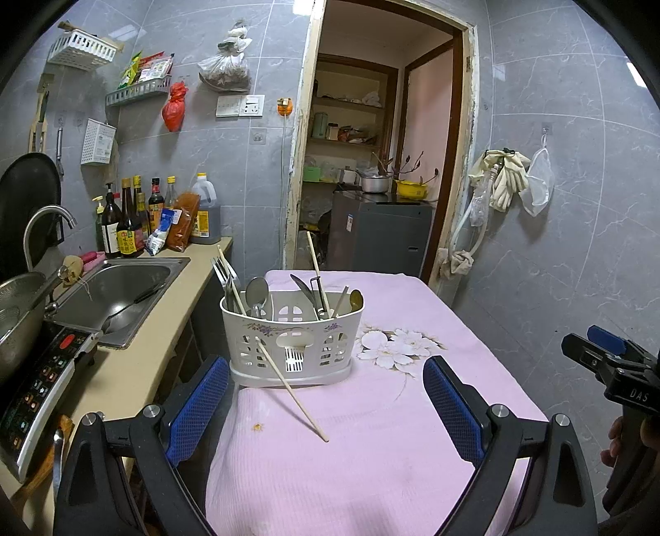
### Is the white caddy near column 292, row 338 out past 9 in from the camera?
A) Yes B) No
A)

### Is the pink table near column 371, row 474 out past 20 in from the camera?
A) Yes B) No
B)

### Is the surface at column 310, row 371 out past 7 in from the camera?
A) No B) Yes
B)

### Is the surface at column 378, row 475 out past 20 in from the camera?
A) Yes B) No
B)

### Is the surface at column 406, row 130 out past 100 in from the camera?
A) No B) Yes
A)

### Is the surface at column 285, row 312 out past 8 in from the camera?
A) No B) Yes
B)

